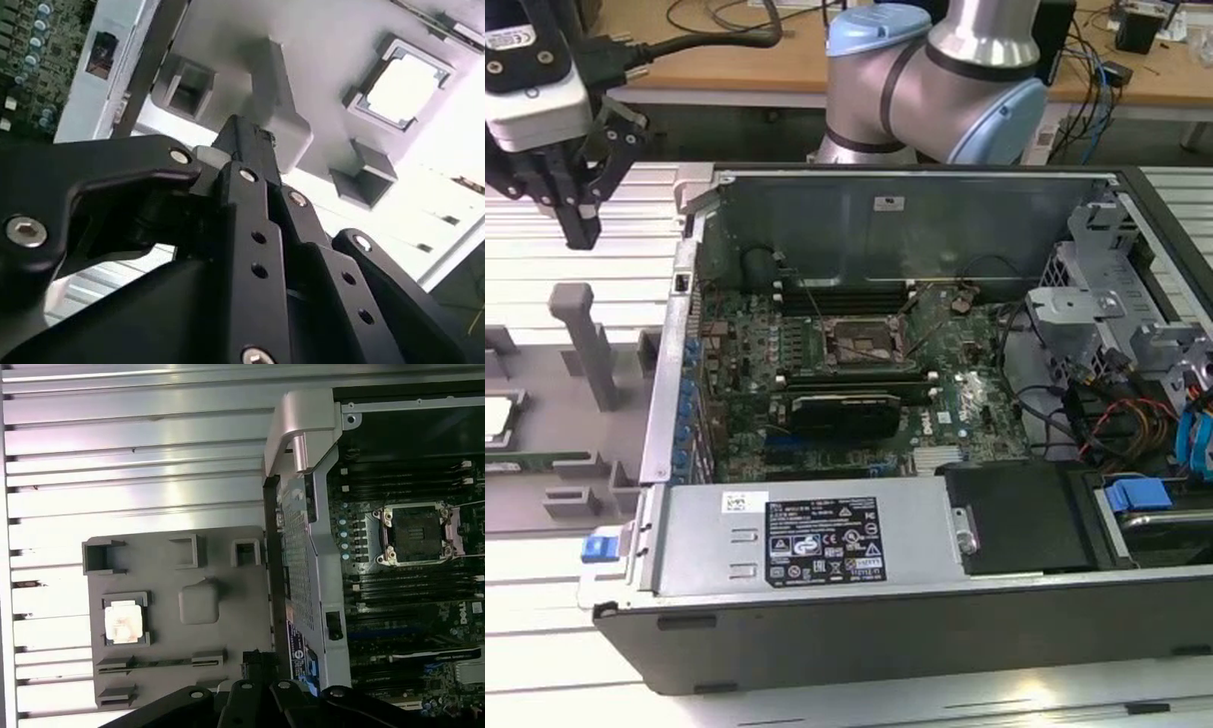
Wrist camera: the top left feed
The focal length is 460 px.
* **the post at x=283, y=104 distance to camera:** 24.7 cm
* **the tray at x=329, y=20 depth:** 33.7 cm
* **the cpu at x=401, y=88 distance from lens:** 35.3 cm
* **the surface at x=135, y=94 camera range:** 35.1 cm
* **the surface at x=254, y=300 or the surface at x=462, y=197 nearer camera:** the surface at x=254, y=300
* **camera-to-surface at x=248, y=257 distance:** 8.5 cm
